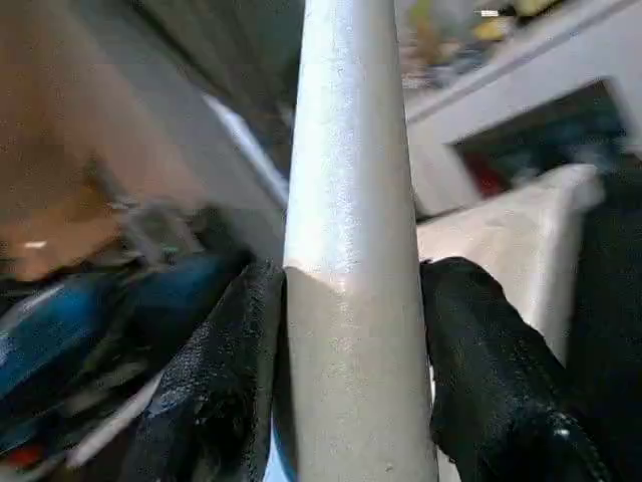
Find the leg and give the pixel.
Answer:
(351, 251)

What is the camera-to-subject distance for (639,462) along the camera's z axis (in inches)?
8.34
